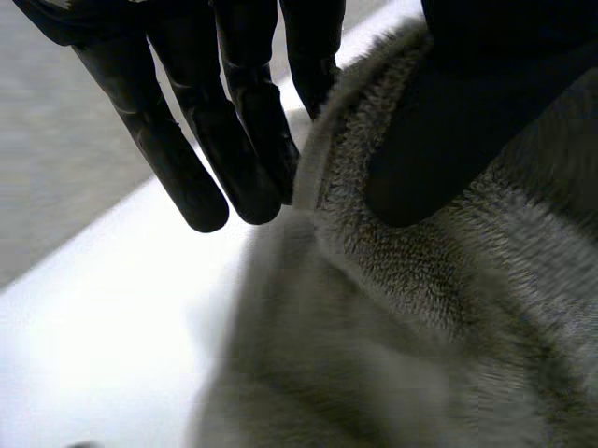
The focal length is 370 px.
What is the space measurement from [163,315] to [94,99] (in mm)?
319

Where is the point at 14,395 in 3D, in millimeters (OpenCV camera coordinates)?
(-245, 145, 313)

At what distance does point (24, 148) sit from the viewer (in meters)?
0.44

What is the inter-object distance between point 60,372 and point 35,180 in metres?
0.26

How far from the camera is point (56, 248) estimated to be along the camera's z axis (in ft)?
1.56

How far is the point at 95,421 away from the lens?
0.900 ft

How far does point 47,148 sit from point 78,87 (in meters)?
0.09

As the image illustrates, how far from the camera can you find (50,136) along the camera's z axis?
45.3 centimetres

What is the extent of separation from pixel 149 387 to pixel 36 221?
30.6 centimetres

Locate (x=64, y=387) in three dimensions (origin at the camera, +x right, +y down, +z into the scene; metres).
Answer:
(-0.198, 0.135, 0.305)

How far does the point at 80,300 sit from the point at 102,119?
0.800 feet

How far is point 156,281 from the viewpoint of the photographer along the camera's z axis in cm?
37.0

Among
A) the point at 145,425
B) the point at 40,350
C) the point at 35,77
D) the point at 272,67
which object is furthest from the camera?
the point at 272,67

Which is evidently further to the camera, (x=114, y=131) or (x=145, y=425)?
(x=114, y=131)

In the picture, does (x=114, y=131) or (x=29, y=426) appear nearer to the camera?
(x=29, y=426)

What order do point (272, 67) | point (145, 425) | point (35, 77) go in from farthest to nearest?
point (272, 67), point (35, 77), point (145, 425)

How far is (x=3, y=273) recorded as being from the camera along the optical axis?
1.444 ft

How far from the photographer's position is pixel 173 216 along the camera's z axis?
0.45 m

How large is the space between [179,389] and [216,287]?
0.10m

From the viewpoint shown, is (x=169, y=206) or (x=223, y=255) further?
(x=169, y=206)

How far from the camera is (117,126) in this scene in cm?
49.6

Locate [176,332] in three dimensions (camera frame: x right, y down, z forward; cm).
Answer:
(-10.7, 9.1, 31.5)

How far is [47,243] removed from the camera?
1.532 feet
